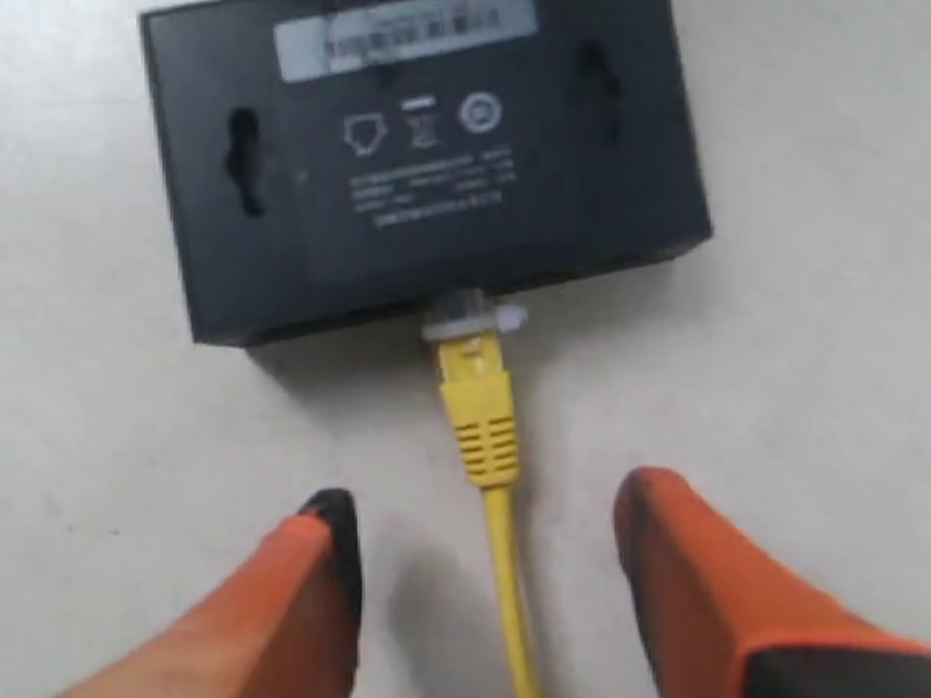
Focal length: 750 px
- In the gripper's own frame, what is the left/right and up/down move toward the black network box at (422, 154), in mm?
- 11 millimeters to the left, then 60 millimeters up
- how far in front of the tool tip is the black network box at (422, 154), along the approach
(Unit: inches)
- 0.6 inches
